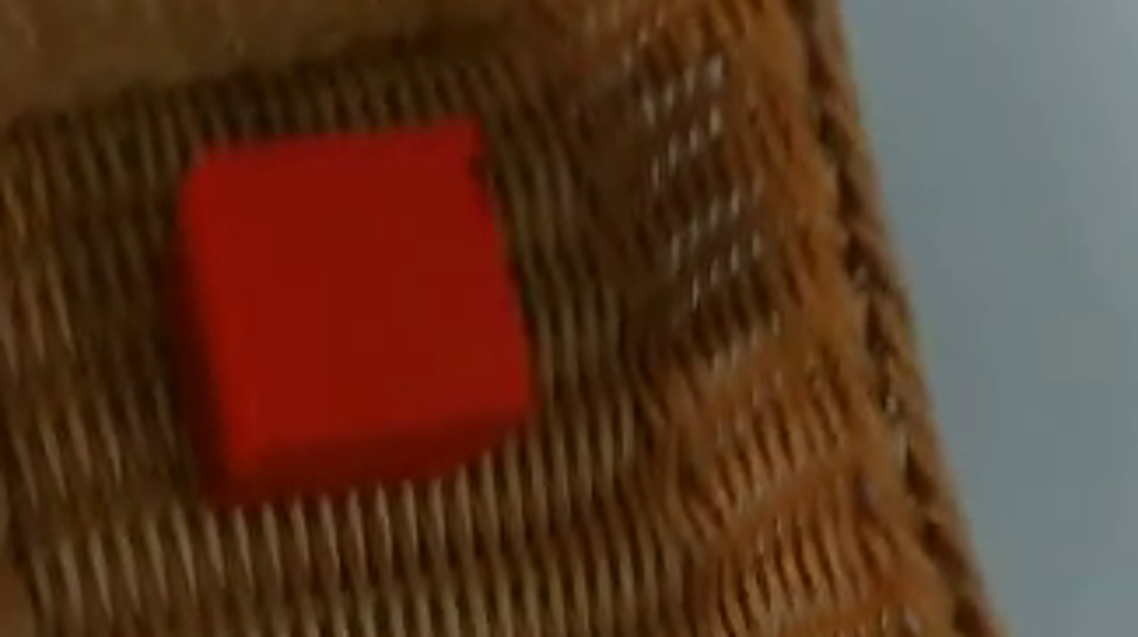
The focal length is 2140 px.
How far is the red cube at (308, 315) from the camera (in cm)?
35.8
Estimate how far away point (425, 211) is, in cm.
35.4
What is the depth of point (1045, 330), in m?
0.45
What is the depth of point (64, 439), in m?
0.39
